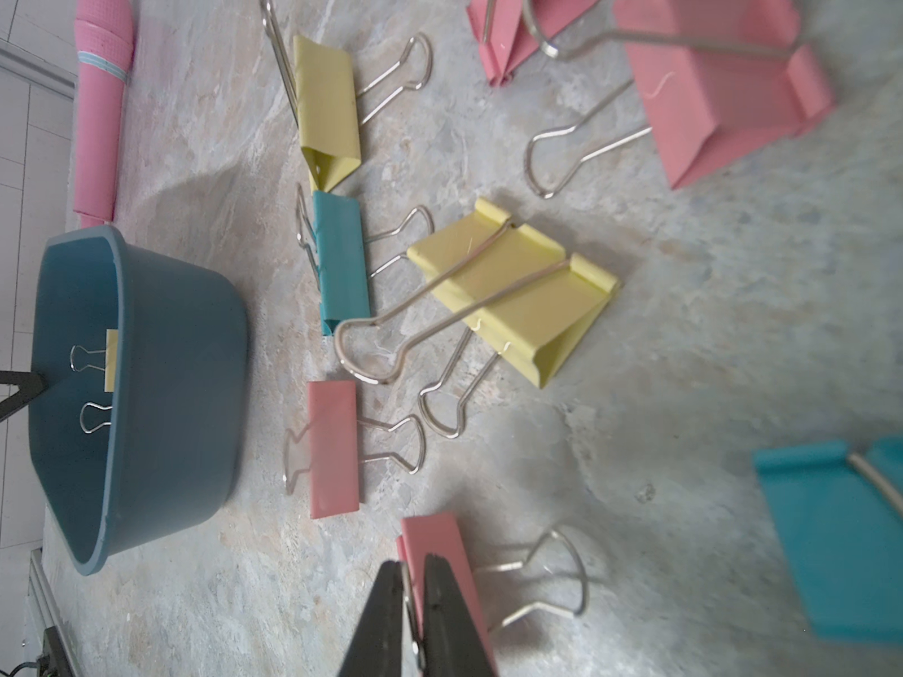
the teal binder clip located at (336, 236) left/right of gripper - left
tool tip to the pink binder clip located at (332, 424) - 7.3cm
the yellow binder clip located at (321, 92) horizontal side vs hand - left
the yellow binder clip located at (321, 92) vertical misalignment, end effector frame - up 11.0cm
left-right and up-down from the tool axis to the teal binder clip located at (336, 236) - left 3.2cm, up 6.0cm
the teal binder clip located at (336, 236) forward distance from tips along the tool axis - 9.7cm
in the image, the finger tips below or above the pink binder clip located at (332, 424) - below
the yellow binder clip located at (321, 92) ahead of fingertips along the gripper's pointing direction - 12.5cm
